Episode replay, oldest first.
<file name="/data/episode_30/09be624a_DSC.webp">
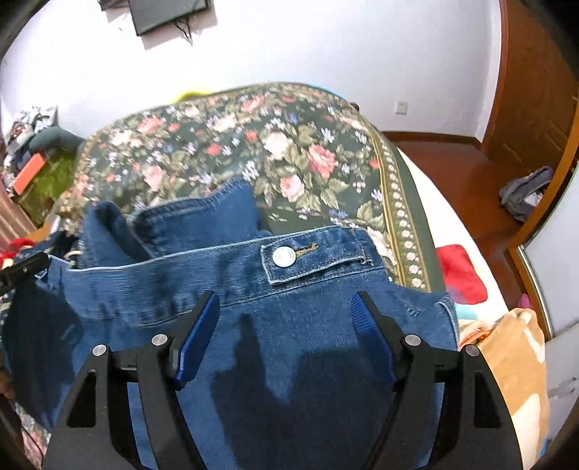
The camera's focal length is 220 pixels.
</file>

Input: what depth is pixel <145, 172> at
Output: 0.354 m
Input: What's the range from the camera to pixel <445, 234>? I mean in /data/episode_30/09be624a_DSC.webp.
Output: 0.255 m
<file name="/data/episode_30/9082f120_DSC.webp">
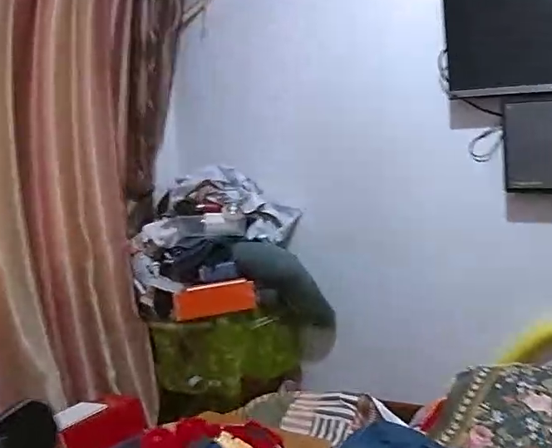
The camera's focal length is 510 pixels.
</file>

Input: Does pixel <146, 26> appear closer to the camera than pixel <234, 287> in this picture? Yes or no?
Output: no
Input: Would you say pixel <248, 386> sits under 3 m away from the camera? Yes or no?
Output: yes
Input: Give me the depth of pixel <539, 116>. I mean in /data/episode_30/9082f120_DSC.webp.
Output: 1.349 m
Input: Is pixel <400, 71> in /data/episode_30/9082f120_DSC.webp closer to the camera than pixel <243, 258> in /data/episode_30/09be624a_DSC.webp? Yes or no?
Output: no
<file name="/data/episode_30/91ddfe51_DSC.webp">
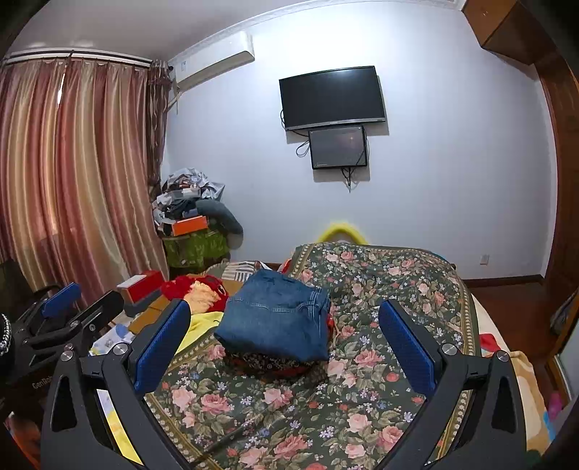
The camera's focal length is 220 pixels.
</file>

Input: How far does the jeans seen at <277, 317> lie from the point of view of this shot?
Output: 0.475 m
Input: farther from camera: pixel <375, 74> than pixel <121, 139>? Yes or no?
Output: no
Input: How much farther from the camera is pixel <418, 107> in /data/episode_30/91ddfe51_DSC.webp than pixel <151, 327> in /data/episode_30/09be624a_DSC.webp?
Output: 1.008 m
